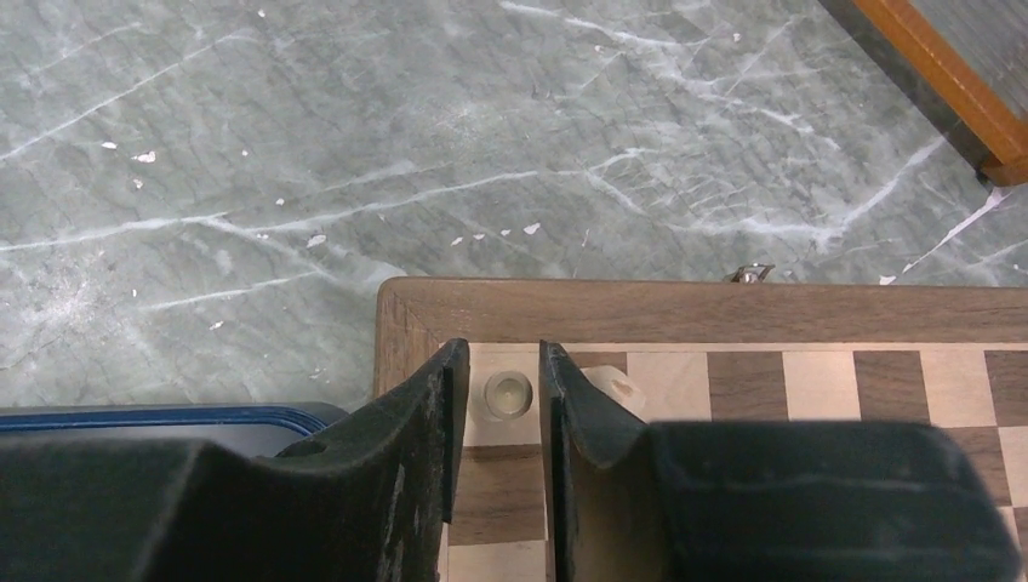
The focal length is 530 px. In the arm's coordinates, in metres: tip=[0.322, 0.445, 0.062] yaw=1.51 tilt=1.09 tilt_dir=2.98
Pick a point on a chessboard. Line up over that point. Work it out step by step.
Chessboard: at (723, 351)
Where the gripper would land: (491, 361)
Error right in the image ~ 0.085 m
Error up in the image ~ 0.005 m
Image right, in the arm's axes = (cos(yaw), sin(yaw)) = (cos(1.51), sin(1.51)) = (0.061, 0.998)
Image up, in the arm's axes = (-sin(yaw), cos(yaw)) = (-0.998, 0.061)
Move = error right * image right + error up * image up = 0.085 * (0.061, 0.998) + 0.005 * (-0.998, 0.061) = (0.000, 0.085) m
New position = tip + move = (0.322, 0.445) + (0.000, 0.085) = (0.322, 0.530) m
Length of the move = sqrt(0.000**2 + 0.085**2) = 0.085 m
Lined up before the move (within 0.02 m)? 0.085 >= 0.02, so no
